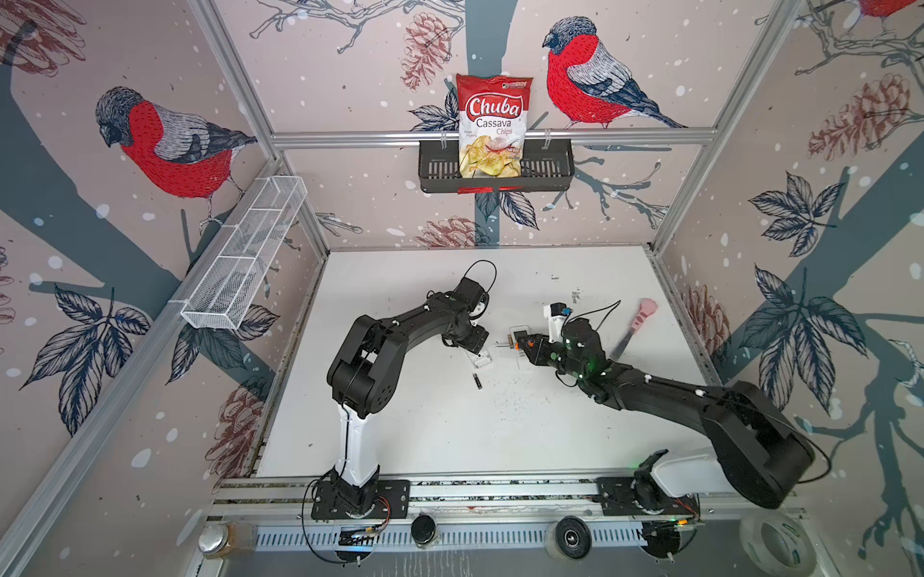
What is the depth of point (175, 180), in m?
0.68
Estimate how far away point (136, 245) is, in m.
0.60
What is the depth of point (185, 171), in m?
0.71
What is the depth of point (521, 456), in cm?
84.2
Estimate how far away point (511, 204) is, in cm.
116.0
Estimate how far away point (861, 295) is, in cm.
64.9
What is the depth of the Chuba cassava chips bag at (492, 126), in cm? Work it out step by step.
Endpoints: (459, 126), (525, 126)
Physical size ≈ 16.3 cm
Size in the image = 525 - 459 = 66 px
Focal length ≈ 350 px
Depth = focal length · physical size / size in the image = 350 · 16.3 / 66 = 86.4 cm
